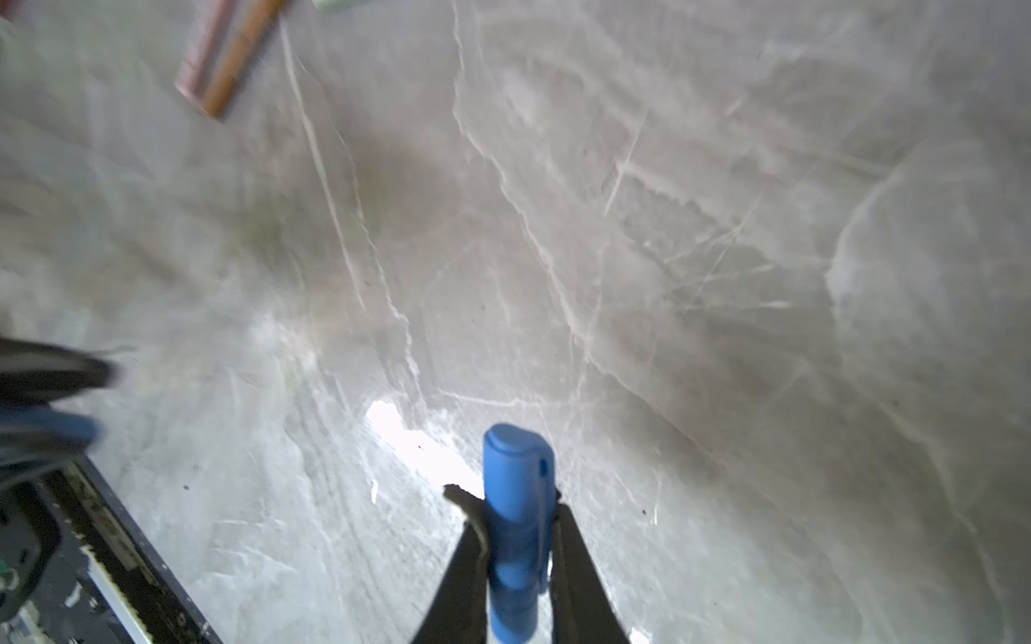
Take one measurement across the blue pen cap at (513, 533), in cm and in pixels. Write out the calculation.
Actual size ≈ 1.4 cm
Endpoints: (489, 533), (550, 533)
Size in pixels = 550 - 489 = 61 px
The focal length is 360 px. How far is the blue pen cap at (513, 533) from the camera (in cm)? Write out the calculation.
Distance from the camera = focal length × actual size / size in pixels = 360 × 1.4 / 61 = 8.3 cm
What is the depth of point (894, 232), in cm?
14.4
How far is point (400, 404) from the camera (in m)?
0.193
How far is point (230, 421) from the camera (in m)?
0.222
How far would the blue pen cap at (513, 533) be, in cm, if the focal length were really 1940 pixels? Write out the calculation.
Distance from the camera = focal length × actual size / size in pixels = 1940 × 1.4 / 61 = 44.5 cm
